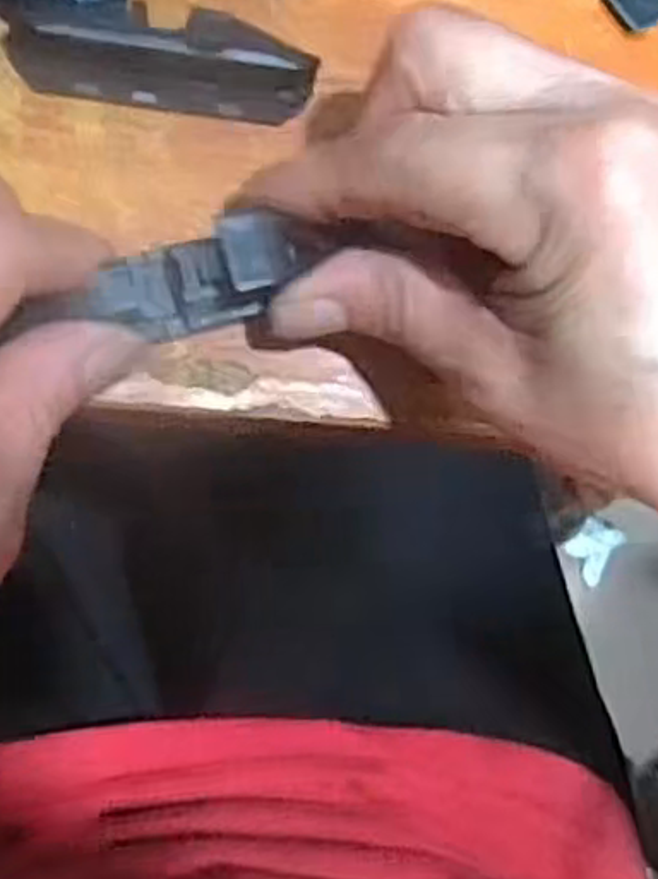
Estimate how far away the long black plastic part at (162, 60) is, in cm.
27.2
